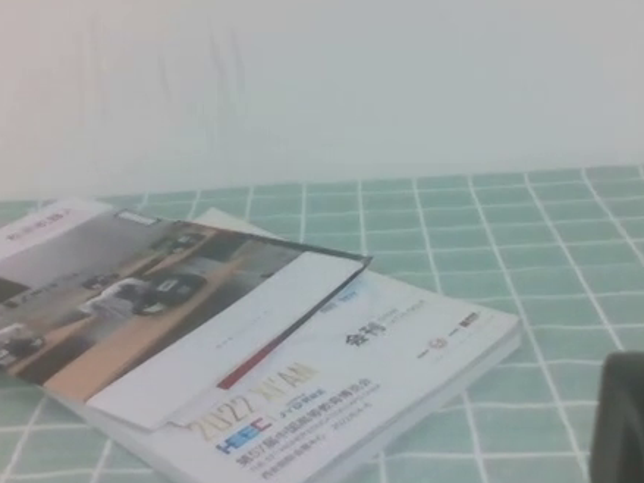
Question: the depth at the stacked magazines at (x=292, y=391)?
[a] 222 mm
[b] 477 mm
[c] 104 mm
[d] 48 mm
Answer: b

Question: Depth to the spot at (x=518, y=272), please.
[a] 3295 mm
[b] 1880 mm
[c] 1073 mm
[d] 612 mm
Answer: d

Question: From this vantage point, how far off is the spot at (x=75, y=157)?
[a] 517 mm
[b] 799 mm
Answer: b

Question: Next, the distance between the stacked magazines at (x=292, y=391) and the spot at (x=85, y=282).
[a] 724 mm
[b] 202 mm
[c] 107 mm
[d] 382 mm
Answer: b

